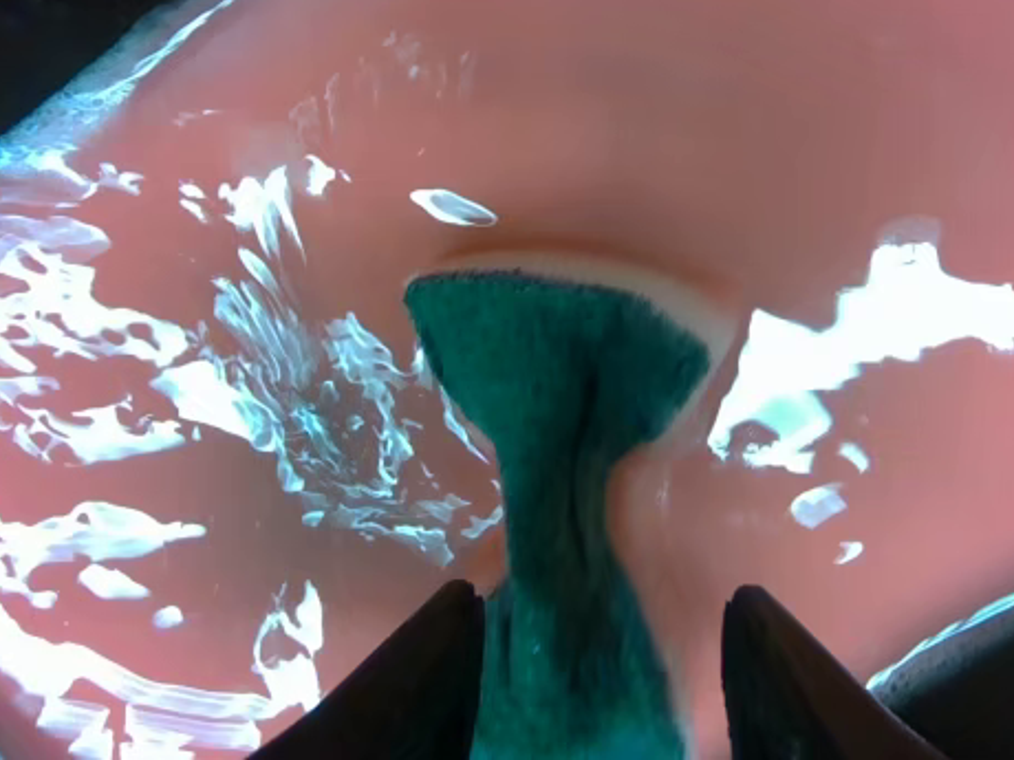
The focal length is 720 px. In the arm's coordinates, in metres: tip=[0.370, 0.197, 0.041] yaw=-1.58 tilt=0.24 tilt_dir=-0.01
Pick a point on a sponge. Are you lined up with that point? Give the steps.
Sponge: at (574, 344)
Where the gripper would land: (598, 534)
Offset right in the picture ≈ -0.004 m
Offset up in the picture ≈ 0.033 m
Picture right, in the arm's axes = (cos(yaw), sin(yaw)) = (cos(-1.58), sin(-1.58)) = (-0.009, -1.000)
Picture up, in the arm's axes = (-sin(yaw), cos(yaw)) = (1.000, -0.009)
Move = offset right * picture right + offset up * picture up = -0.004 * (-0.009, -1.000) + 0.033 * (1.000, -0.009) = (0.033, 0.004) m
Target = tip + move = (0.370, 0.197) + (0.033, 0.004) = (0.403, 0.201) m
Distance to move = sqrt(0.033^2 + 0.004^2) = 0.033 m
Lined up (within 0.02 m)? 0.033 >= 0.02, so no
